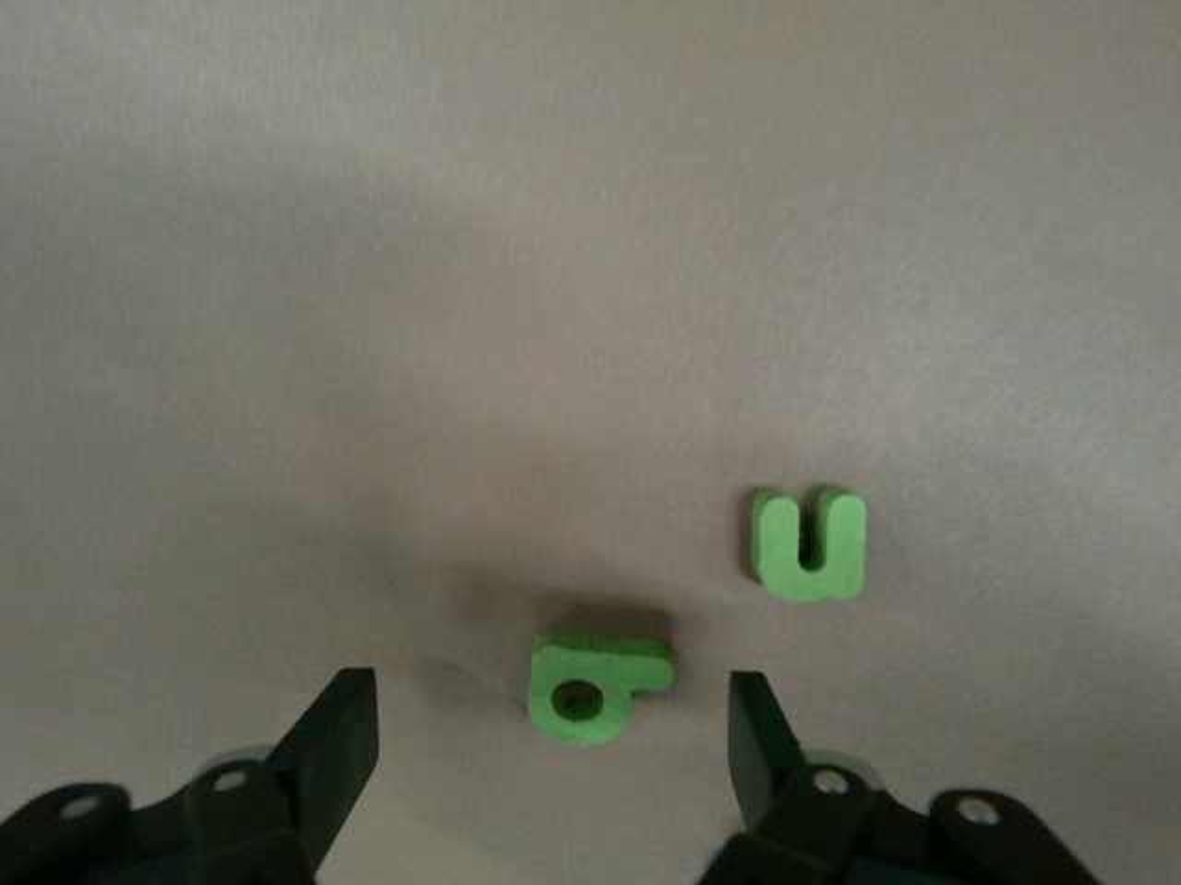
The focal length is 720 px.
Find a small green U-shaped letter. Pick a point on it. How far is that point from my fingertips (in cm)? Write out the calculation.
Where the fingertips would meet: pixel (551, 720), depth ≈ 16.4 cm
Small green U-shaped letter: pixel (835, 570), depth ≈ 15.5 cm
Ahead = object depth - fingertip depth = 15.5 - 16.4 = -0.9 cm
Right of the fingertips ≈ 6.2 cm
Down from the fingertips ≈ -3.6 cm
Total distance = sqrt(ahead^2 + right^2 + down^2) = sqrt((-0.9)^2 + 6.2^2 + (-3.6)^2) = 7.2 cm
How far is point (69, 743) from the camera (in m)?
0.169
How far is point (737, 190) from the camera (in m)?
0.148
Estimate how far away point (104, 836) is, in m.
0.097
